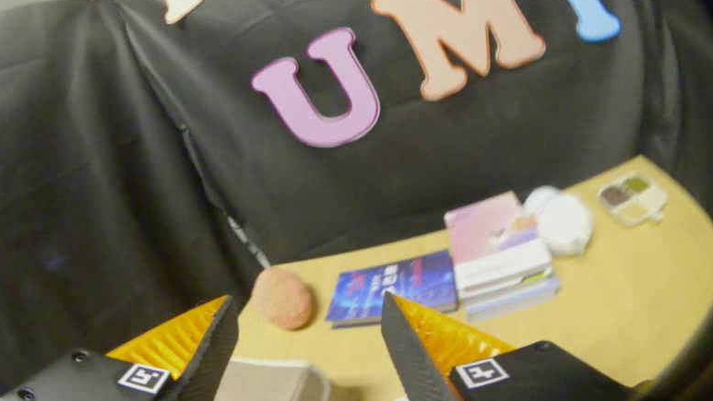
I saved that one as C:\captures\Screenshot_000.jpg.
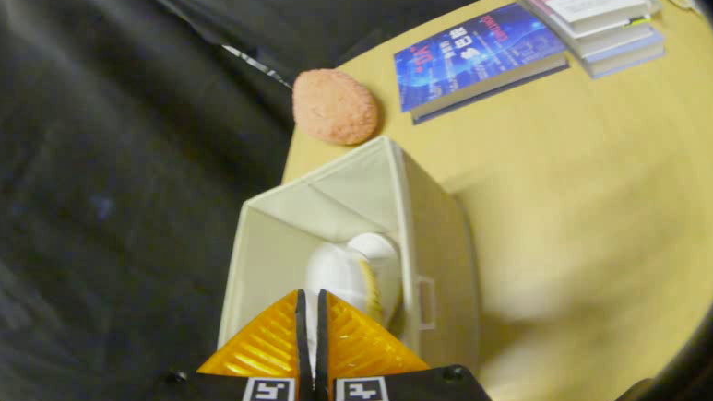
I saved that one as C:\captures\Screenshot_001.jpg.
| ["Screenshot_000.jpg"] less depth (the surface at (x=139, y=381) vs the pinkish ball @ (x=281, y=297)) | surface at (x=139, y=381) |
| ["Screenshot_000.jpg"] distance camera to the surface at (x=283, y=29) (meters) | 0.697 |
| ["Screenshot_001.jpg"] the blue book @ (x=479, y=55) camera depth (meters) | 0.385 |
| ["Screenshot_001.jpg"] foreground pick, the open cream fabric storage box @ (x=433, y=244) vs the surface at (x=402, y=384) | surface at (x=402, y=384) |
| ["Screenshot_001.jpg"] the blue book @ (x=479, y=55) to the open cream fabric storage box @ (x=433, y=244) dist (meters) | 0.358 |
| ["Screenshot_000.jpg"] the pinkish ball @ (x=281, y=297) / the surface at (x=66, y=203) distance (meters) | 0.618 |
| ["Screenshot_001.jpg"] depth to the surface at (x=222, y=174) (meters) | 0.661 |
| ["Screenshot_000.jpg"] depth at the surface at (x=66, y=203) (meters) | 0.499 |
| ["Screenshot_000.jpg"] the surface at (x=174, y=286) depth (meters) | 0.739 |
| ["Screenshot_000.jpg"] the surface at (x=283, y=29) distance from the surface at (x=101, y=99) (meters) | 0.627 |
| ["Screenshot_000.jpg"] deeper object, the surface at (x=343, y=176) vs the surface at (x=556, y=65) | surface at (x=343, y=176) |
